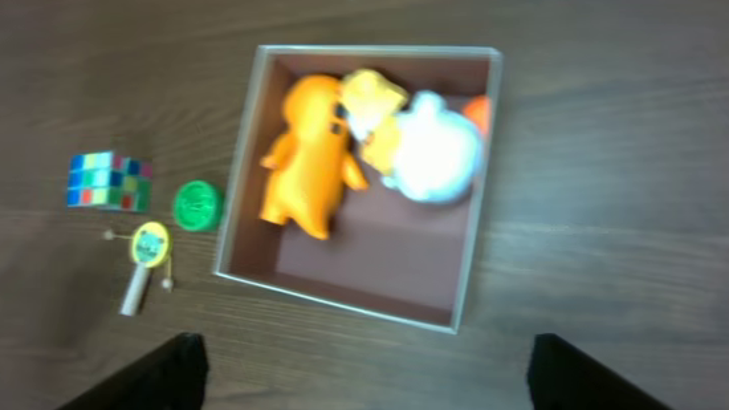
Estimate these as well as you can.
Operator: I'd like the distance from the camera to the point at (212, 284). Roughly is fine. Write numbers in words.
Robot: Forty-four centimetres
Operator: How far does the point at (27, 19) sit from the point at (579, 292)? Roughly is fine. Write numbers in words.
Robot: Seventy-nine centimetres
Operator: What is the distance between the camera and the point at (191, 312)? Roughly is fine. Write numbers in words.
Robot: Forty-five centimetres
Operator: Distance, the point at (212, 284) to the point at (191, 312)? Roughly is fine. Write numbers in words.
Robot: Four centimetres
